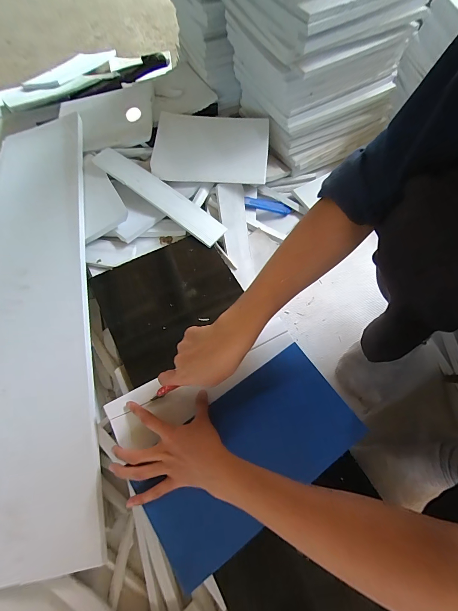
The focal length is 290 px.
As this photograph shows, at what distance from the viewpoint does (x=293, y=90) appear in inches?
21.03

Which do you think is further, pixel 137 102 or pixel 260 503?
pixel 137 102

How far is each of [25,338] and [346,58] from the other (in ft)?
2.363

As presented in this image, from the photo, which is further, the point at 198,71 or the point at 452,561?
the point at 198,71

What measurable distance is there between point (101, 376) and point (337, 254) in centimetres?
41.0

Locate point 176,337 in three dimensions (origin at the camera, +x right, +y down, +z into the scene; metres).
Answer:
(-0.084, 0.051, 0.470)

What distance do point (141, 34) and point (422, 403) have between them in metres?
1.497

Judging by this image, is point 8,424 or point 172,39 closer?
point 8,424

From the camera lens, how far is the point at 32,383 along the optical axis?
0.467 metres

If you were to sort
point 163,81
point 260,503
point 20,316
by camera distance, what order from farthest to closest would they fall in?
point 163,81
point 20,316
point 260,503

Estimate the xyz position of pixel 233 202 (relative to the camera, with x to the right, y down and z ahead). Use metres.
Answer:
(0.009, -0.199, 0.570)

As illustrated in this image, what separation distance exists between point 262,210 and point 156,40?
99.1 cm

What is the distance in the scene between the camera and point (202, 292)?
0.497 metres

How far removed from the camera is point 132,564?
1.312 ft

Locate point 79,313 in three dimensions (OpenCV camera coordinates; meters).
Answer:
(-0.261, 0.015, 0.513)

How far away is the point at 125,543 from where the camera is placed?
15.75 inches

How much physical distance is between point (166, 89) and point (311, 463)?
0.801 meters

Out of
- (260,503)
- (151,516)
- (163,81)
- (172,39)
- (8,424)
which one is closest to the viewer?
(260,503)

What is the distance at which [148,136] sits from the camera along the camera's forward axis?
1.997ft

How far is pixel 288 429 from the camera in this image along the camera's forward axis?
0.393m

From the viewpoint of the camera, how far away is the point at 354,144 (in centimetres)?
70.2

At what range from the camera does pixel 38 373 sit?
18.63 inches

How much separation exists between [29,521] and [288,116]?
776mm
